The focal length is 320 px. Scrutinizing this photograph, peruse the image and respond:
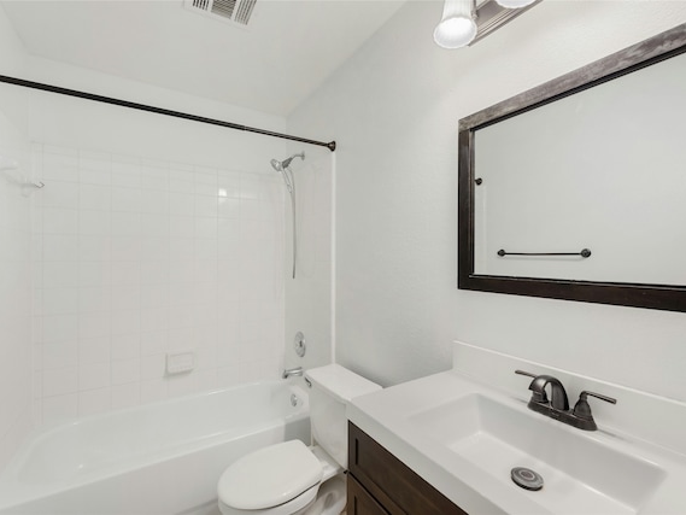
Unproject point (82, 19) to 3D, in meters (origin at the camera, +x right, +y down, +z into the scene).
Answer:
(-1.25, -1.14, 1.58)

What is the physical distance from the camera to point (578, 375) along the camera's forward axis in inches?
33.8

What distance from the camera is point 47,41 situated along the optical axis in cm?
175

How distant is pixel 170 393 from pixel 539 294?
2328 millimetres

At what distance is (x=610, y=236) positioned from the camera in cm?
81

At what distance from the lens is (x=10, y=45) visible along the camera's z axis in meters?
1.60

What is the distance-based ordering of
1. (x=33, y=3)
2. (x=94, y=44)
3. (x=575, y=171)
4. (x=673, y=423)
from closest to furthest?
(x=673, y=423)
(x=575, y=171)
(x=33, y=3)
(x=94, y=44)

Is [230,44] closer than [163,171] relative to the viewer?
Yes

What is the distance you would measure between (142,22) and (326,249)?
1.46 metres

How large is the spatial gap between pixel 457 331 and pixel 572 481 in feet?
1.75

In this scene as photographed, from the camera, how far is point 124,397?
2.09 meters

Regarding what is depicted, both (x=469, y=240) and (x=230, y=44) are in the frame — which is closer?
(x=469, y=240)

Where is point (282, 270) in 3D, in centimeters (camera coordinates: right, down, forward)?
(-49, 11, 262)

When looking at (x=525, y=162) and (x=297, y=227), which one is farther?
(x=297, y=227)

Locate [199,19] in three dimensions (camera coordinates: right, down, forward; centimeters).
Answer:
(-69, -114, 156)

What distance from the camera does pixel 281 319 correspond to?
2653mm

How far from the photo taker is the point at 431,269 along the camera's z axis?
1.31 meters

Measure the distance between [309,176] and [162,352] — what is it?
1.55 m

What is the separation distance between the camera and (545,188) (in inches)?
37.8

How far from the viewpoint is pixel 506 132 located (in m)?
1.05

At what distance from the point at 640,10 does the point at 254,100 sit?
7.15ft

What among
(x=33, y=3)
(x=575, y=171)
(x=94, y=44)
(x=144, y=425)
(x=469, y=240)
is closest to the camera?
(x=575, y=171)

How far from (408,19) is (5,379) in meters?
2.43
